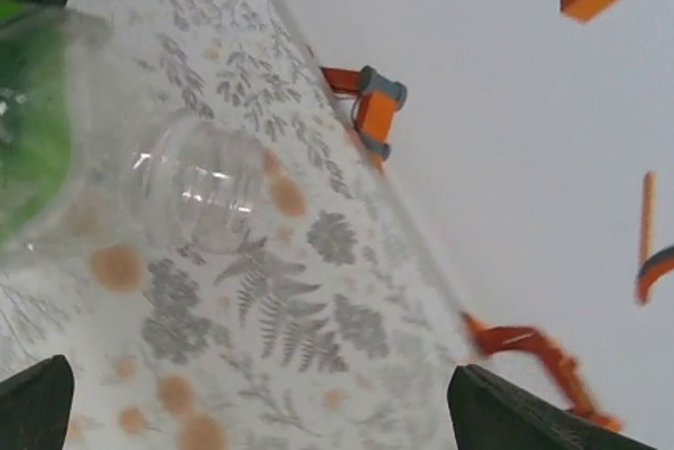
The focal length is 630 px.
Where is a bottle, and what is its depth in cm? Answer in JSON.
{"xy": [21, 142], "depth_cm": 13.5}
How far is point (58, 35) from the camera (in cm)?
15.1
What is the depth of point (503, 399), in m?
0.12
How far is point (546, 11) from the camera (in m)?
0.54
